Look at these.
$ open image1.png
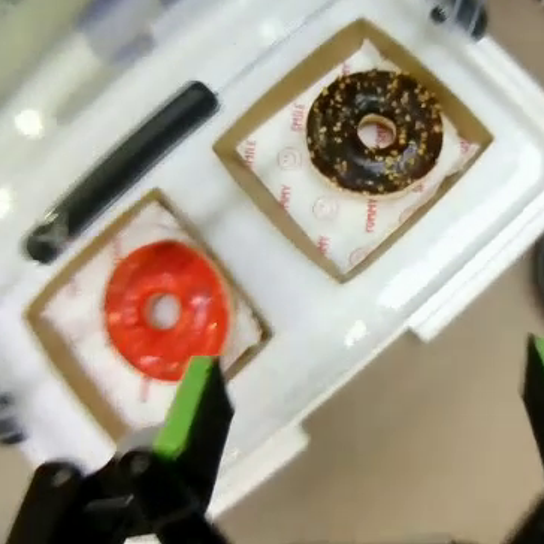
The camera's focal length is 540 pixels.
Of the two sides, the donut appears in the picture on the right.
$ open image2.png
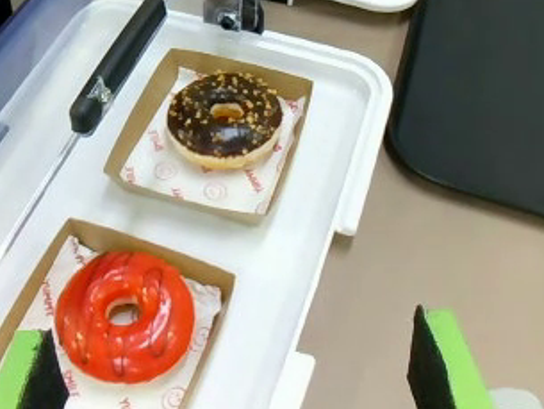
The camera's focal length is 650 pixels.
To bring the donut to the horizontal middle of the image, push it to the right.
